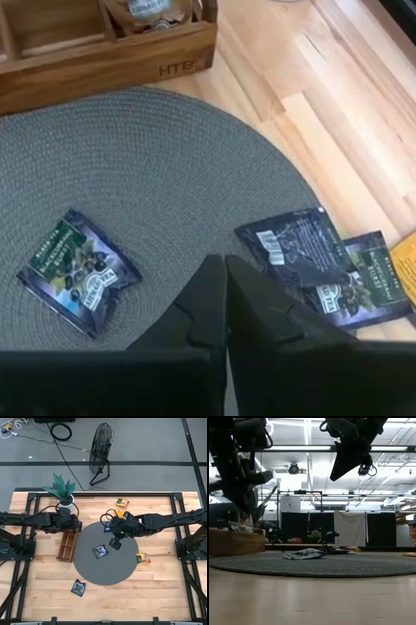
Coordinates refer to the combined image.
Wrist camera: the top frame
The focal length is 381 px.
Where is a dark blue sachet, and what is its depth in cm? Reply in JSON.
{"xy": [79, 273], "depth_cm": 26.4}
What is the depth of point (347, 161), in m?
0.323
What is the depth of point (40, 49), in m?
0.330
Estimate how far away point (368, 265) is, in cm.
28.3
